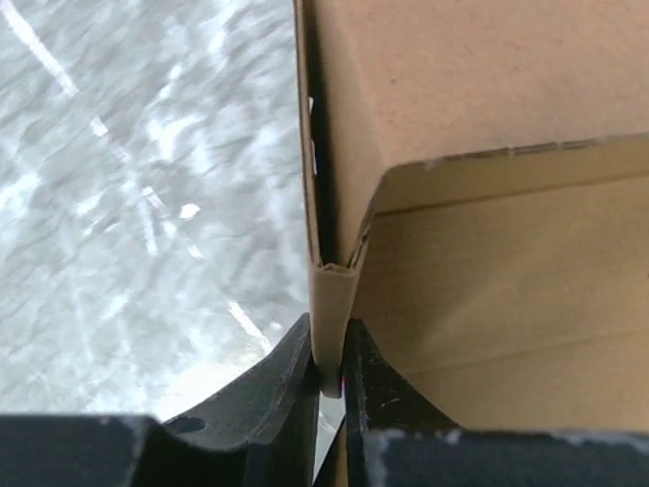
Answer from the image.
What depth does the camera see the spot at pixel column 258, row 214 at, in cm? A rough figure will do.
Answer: 23 cm
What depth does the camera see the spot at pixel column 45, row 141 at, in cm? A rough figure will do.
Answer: 24 cm
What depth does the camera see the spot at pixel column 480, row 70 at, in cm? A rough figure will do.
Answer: 6 cm
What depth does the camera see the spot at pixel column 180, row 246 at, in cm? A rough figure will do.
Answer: 22 cm
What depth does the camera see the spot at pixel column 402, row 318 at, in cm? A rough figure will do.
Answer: 16 cm
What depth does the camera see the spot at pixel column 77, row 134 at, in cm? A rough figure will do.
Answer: 24 cm
